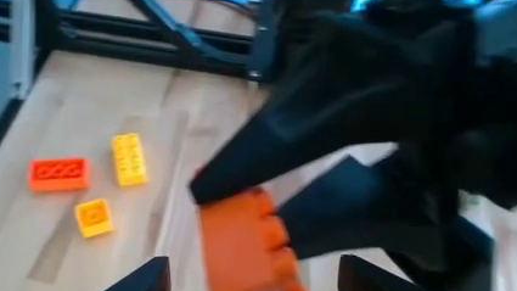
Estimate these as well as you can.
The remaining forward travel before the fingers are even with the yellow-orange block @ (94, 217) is 306 millimeters.
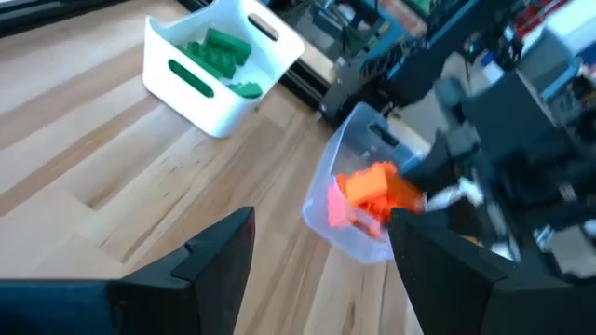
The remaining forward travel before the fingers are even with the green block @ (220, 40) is 366 millimeters.
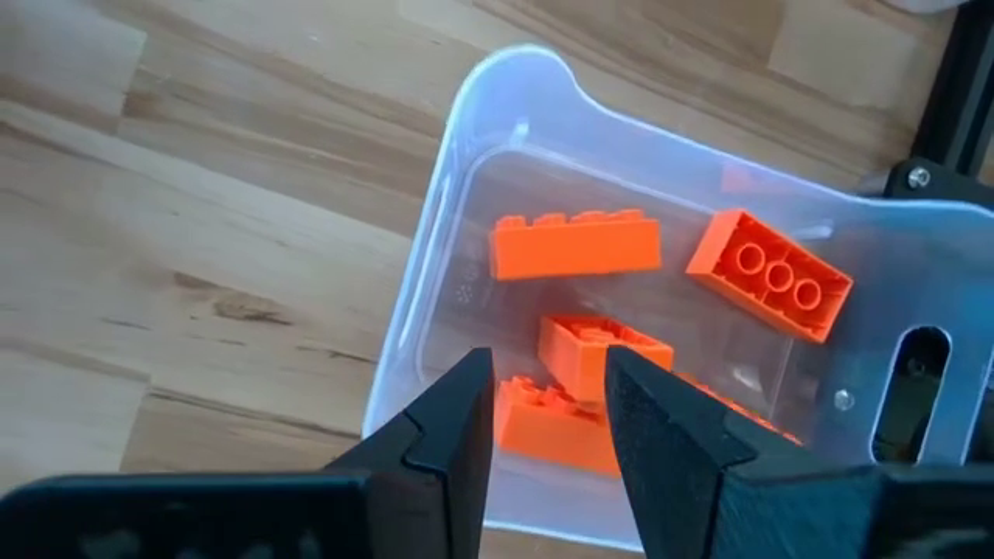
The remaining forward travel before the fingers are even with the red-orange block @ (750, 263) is 107 millimeters.
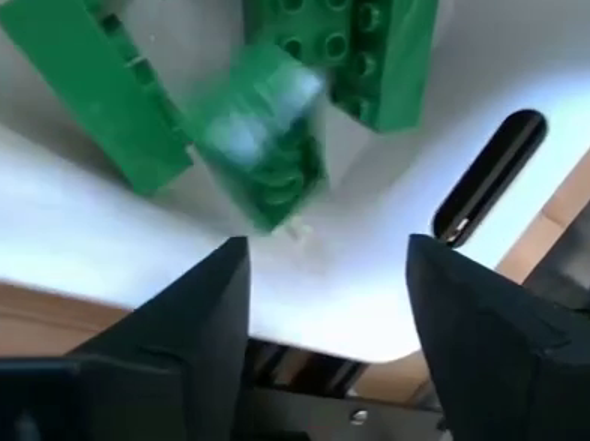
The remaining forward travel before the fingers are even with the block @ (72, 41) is 34 millimeters.
